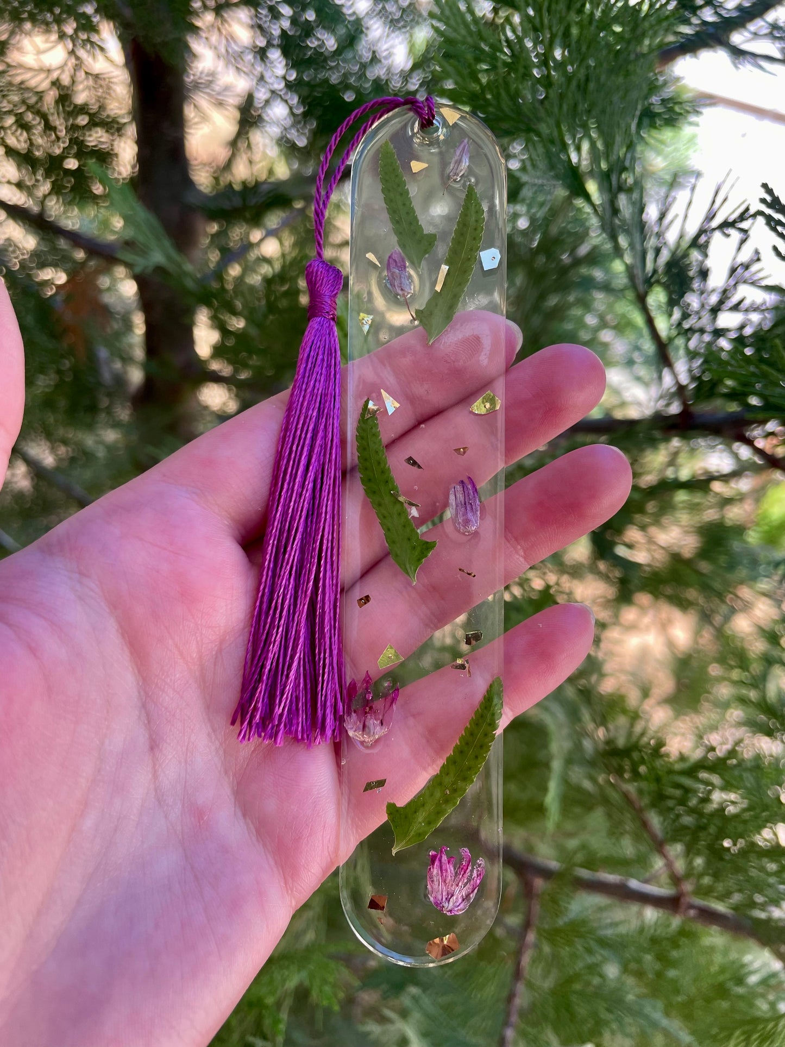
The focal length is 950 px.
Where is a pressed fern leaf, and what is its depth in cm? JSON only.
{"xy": [388, 499], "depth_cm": 15.0}
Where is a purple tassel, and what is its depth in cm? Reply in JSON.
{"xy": [305, 516], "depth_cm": 14.7}
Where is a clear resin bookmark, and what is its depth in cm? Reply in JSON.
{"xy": [422, 539], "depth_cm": 15.3}
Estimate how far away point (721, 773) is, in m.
0.145
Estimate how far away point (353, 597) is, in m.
0.154
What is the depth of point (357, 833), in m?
0.145
